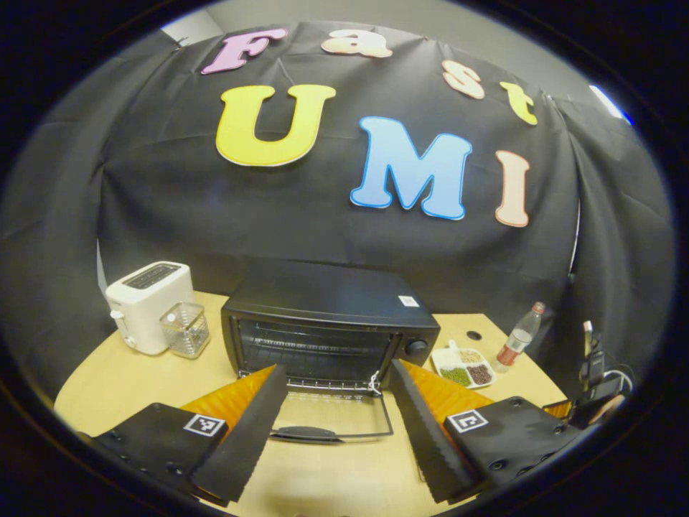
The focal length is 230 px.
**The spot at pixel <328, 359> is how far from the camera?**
About 42.8 cm.

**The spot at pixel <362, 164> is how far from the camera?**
About 60.1 cm.

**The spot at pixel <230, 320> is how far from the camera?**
About 31.3 cm.

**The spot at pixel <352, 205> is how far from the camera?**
About 63.5 cm.

